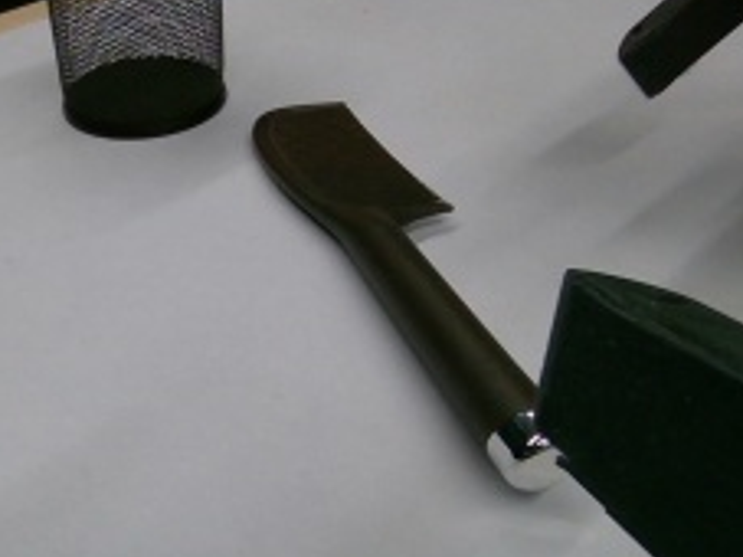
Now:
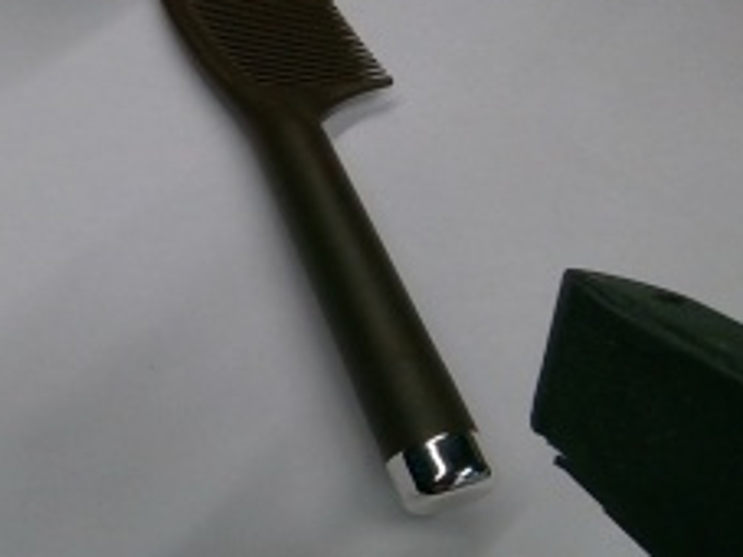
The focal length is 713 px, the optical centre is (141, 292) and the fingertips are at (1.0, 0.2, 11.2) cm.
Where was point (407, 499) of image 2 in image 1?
[506, 469]
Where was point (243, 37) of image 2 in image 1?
[330, 177]
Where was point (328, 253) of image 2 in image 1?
[417, 302]
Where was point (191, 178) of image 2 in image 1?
[294, 273]
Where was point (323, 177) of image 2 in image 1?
[405, 256]
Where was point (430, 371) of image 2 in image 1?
[510, 370]
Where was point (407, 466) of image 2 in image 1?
[502, 439]
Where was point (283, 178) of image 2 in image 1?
[373, 260]
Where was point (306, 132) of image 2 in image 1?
[388, 231]
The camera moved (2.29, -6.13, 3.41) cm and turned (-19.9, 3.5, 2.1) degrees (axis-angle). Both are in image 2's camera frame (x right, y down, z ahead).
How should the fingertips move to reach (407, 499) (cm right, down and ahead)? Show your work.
In image 1: (506, 469)
Lens distortion: small
With the camera's turn undone = (506, 469) rotated by (19.9, -3.5, -2.1) degrees = (447, 204)
Disparity in y = 204 − 499 = -295 px
Pixels from centre = 204 − 292 = -88 px
Depth = (focal length × move down − pixels from centre × move ahead) / disparity = (713 × (-6.13) − (-88) × 3.41) / (-295) = (-4370.69 − (-300.08)) / (-295) = -4070.61 / (-295) = 13.8 cm
Right of the camera = (x − centre x) × depth / focal length = (407 − 141) × 13.8 / 713 = 5.1 cm
Down from the camera = (y − centre y) × depth / focal length = (499 − 292) × 13.8 / 713 = 4.0 cm
Offset = (right, down, depth) − fingertips = (5.1, 4.0, 13.8) − (1.0, 0.2, 11.2) = (4.1, 3.8, 2.6) cm
Would closing now pinch that exact spot? no
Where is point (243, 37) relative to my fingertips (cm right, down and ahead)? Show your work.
In image 1: (330, 177)
Lens distortion: small
With the camera's turn undone = (330, 177) rotated by (19.9, -3.5, -2.1) degrees = (295, -107)
Disparity in y = -107 − 37 = -144 px
Pixels from centre = -107 − 292 = -399 px
Depth = (focal length × move down − pixels from centre × move ahead) / disparity = (713 × (-6.13) − (-399) × 3.41) / (-144) = (-4370.69 − (-1360.59)) / (-144) = -3010.1 / (-144) = 20.9 cm
Right of the camera = (x − centre x) × depth / focal length = (243 − 141) × 20.9 / 713 = 3.0 cm
Down from the camera = (y − centre y) × depth / focal length = (37 − 292) × 20.9 / 713 = -7.5 cm
Offset = (right, down, depth) − fingertips = (3.0, -7.5, 20.9) − (1.0, 0.2, 11.2) = (2.0, -7.7, 9.7) cm
Would closing now pinch that exact spot? no
